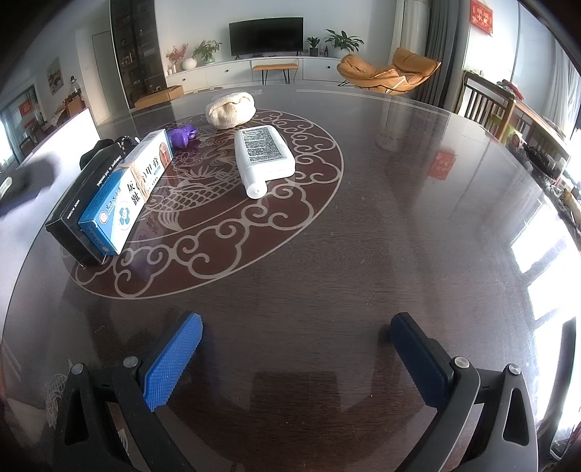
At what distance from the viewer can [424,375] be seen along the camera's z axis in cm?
6.5

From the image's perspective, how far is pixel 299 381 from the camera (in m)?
0.09

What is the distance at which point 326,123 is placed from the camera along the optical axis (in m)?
0.25

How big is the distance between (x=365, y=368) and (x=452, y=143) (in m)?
0.34

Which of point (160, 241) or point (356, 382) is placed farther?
point (160, 241)

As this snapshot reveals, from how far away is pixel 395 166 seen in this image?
0.630 ft

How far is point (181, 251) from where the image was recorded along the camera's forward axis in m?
0.13

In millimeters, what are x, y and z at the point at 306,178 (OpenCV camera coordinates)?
(9, -55, 174)

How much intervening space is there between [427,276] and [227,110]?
24.6cm

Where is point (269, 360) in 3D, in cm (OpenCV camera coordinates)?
(-1.2, 5.3, 9.5)

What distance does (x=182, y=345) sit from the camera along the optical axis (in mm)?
81

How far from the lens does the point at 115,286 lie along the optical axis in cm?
11.4

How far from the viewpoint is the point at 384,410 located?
3.06 inches

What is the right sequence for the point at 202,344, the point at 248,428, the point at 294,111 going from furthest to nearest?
the point at 294,111, the point at 202,344, the point at 248,428

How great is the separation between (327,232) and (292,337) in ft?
0.23

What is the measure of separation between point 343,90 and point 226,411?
50.8cm

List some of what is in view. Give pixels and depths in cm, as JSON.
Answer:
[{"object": "bottle", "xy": [263, 156], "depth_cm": 16.6}, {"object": "cream cloth", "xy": [231, 109], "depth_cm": 20.4}, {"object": "purple toy", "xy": [182, 136], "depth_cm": 20.4}]

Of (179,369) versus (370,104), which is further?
(370,104)
